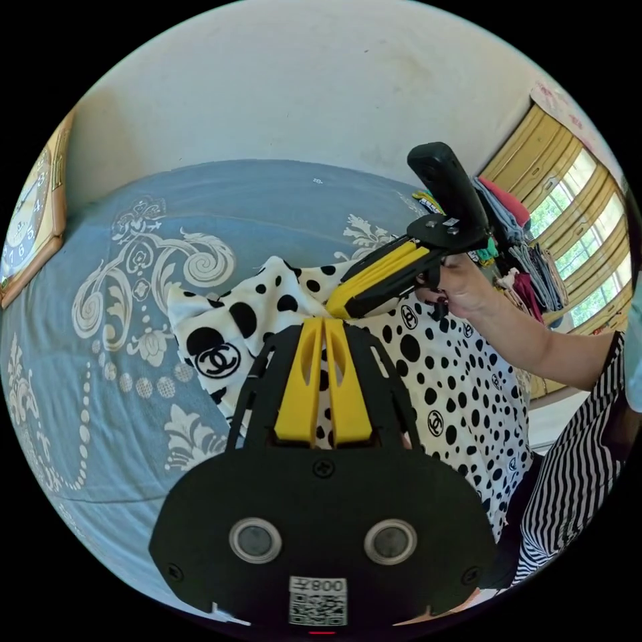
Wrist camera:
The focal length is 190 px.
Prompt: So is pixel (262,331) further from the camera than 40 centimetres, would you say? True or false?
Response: false

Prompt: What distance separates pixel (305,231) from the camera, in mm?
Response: About 336 millimetres.

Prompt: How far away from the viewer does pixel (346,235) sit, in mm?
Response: Approximately 375 millimetres.

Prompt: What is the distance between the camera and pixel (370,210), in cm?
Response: I'd say 47.3 centimetres.

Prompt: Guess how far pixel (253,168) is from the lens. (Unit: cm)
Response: Looks like 38.7 centimetres.

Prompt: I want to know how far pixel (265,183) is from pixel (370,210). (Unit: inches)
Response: Around 11.7 inches, point to point.

